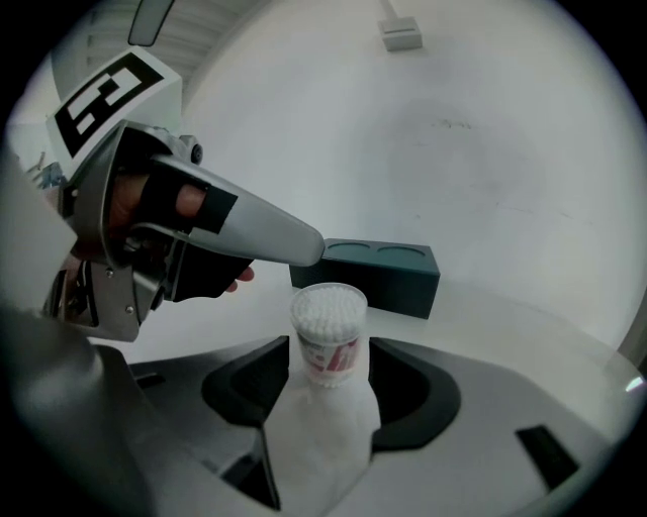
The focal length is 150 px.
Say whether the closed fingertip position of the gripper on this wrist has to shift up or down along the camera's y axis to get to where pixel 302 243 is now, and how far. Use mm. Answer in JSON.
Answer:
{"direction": "up", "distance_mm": 62}

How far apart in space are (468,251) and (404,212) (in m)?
0.148

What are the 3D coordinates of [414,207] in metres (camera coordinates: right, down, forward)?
(0.173, -0.101, 0.264)

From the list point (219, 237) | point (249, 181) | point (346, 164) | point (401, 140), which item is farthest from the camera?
point (249, 181)

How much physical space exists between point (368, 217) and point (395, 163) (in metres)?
0.125

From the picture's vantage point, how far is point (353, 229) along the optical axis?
0.346 metres

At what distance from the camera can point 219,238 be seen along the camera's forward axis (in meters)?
0.058

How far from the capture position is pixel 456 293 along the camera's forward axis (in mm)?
235

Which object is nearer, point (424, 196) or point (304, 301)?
point (304, 301)

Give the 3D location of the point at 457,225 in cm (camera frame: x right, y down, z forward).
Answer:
(24.5, -6.3, 23.0)

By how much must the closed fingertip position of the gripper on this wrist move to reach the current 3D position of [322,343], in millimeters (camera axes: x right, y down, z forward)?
(5, 2, -14)

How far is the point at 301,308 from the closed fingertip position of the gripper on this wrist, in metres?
0.020

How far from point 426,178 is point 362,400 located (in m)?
0.342

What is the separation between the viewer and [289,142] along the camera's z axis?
358 millimetres

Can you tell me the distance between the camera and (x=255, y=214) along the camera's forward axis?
0.064 metres

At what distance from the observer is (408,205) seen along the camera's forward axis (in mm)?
268

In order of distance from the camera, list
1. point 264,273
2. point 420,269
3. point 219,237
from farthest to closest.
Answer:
point 264,273
point 420,269
point 219,237

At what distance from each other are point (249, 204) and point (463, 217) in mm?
332

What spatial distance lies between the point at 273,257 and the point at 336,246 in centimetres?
22.2

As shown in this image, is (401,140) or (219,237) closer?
(219,237)

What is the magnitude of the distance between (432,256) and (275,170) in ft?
1.512

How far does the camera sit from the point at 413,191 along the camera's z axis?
255mm

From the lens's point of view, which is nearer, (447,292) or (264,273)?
(447,292)

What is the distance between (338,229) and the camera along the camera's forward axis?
1.202 feet

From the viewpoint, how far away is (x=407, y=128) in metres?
0.219

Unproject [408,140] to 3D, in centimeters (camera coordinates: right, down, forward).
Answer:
(15.8, -22.7, 22.7)

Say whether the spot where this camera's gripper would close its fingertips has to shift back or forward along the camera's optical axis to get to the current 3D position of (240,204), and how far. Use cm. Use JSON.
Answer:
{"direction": "back", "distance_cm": 4.8}
